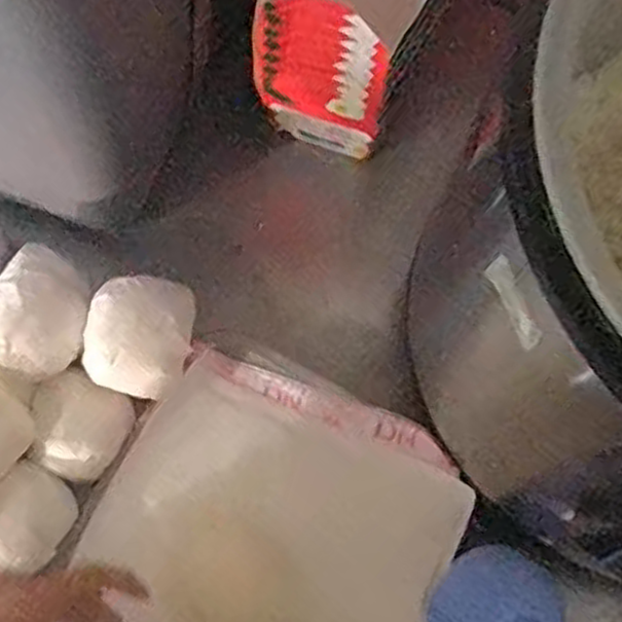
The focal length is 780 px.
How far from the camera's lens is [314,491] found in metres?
0.576

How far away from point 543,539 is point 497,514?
1.32 inches

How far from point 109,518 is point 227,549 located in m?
0.089

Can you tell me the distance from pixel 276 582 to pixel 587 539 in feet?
0.693

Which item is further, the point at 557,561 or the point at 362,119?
the point at 362,119

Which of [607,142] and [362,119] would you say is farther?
[362,119]

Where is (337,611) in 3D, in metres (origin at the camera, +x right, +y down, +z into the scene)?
(0.018, 0.207, 0.534)

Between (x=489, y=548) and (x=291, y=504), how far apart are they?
142 mm

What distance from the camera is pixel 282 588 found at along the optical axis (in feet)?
1.786

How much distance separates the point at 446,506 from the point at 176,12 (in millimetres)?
390

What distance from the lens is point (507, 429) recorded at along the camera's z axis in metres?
0.564

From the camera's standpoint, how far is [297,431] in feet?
1.951

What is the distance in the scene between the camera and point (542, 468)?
0.549 metres

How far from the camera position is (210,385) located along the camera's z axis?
60.2 cm

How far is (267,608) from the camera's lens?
536mm

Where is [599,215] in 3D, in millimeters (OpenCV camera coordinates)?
(186, -61, 525)

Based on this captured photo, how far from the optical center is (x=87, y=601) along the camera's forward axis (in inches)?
18.55

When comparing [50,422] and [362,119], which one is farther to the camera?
[362,119]

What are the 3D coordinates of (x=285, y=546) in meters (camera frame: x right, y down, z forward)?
(-0.019, 0.171, 0.559)

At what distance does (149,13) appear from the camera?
51.9 cm

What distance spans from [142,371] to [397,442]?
19.6 cm
